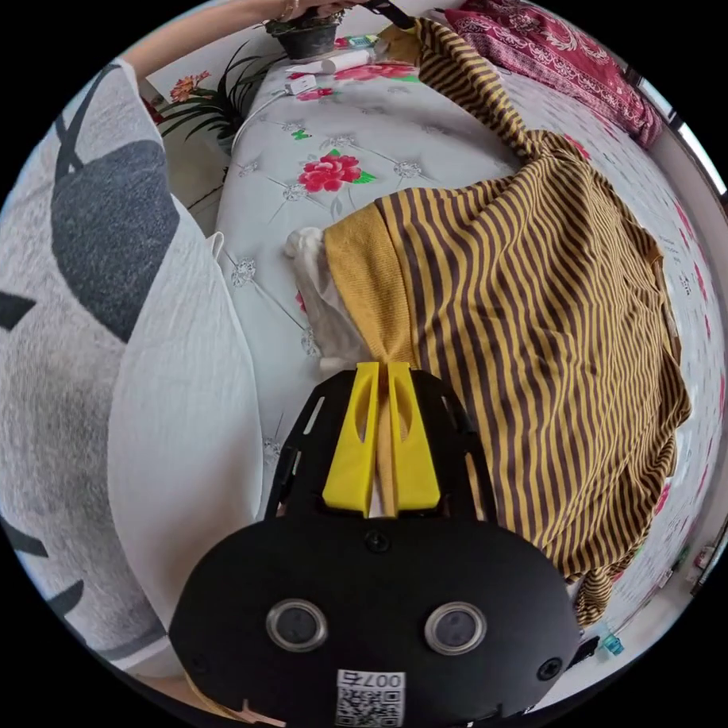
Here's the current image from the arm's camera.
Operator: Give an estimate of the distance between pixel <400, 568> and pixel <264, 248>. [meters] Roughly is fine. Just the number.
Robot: 0.23
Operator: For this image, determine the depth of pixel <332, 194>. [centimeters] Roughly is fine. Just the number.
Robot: 18
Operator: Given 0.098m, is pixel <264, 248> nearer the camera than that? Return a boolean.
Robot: false
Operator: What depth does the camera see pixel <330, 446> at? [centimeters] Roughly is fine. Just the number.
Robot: 7
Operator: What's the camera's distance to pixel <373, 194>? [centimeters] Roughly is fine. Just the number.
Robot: 17
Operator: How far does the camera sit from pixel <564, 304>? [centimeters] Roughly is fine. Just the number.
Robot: 14
